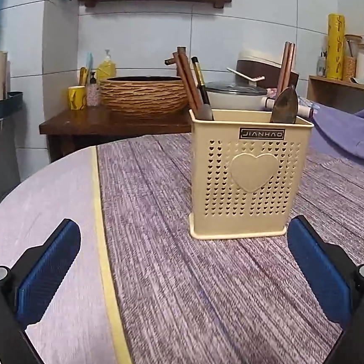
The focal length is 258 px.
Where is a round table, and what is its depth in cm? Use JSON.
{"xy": [226, 303], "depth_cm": 21.5}
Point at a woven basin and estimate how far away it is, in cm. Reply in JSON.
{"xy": [144, 96], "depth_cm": 88.5}
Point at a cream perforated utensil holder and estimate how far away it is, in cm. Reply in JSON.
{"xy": [249, 179], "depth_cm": 28.8}
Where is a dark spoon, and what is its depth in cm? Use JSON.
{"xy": [283, 106], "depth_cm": 31.2}
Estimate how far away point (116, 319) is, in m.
0.191
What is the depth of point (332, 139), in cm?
79.1
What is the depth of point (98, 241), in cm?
29.7
